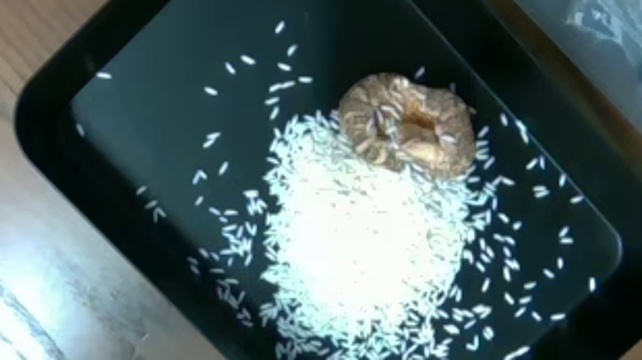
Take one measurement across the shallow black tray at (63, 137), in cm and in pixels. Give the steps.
True span ≈ 19.6 cm
Edges: (208, 337), (510, 36)
Span in the image = √((510 − 208)² + (337 − 36)²) = 426 px
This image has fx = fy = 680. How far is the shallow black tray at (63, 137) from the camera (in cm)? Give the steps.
Depth = focal length × true span / span in the image = 680 × 19.6 / 426 = 31.3 cm
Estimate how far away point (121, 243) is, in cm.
30.6
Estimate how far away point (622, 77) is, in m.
0.31
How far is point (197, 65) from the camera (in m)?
0.32
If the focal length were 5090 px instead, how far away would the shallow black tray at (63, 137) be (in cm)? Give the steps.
Depth = focal length × true span / span in the image = 5090 × 19.6 / 426 = 234.2 cm
